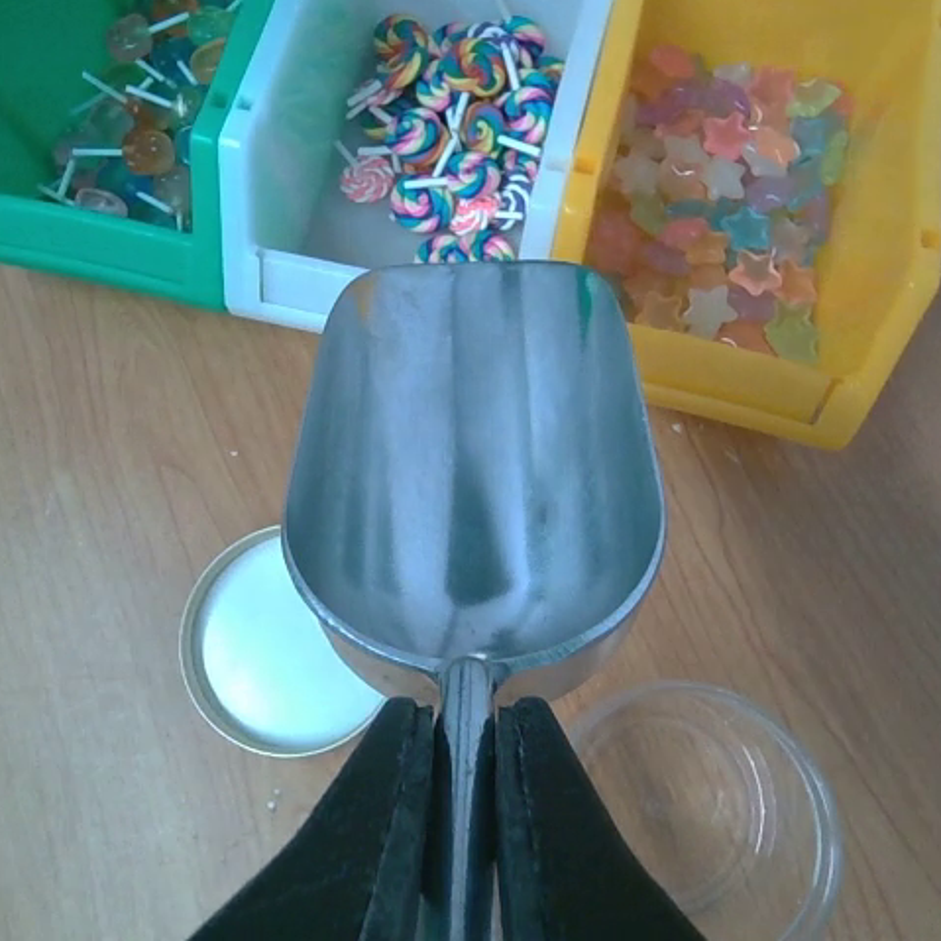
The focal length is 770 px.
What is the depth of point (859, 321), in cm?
25.9
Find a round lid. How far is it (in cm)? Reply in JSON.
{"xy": [270, 684], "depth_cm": 28.9}
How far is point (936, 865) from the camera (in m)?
0.267
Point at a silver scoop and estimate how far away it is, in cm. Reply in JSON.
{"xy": [474, 527], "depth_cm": 11.2}
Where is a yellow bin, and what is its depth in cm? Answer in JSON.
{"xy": [888, 48], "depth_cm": 29.8}
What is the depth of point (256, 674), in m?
0.290
